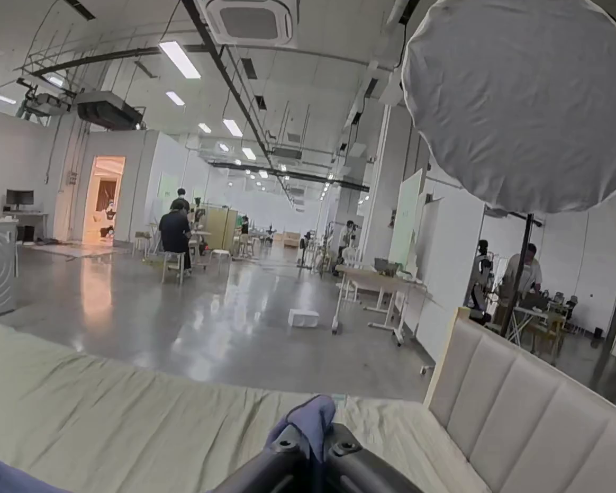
* **farther from lens, pixel (145, 182) or pixel (499, 124):** pixel (145, 182)
* **3D dist pixel (244, 160) to pixel (499, 124):** 24.4ft
* **straight-line distance pixel (286, 123) to pixel (477, 383):** 26.1ft
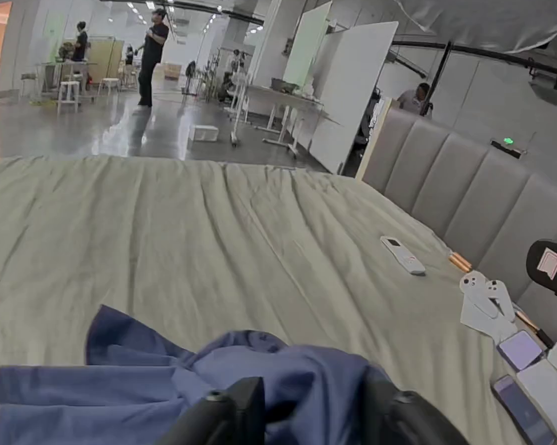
* **farther from lens, pixel (211, 227) or pixel (408, 335):** pixel (211, 227)
* **3D dist pixel (469, 104) to pixel (456, 206):** 26.9ft
* **straight-line distance pixel (536, 428) to pixel (266, 324):** 1.6ft
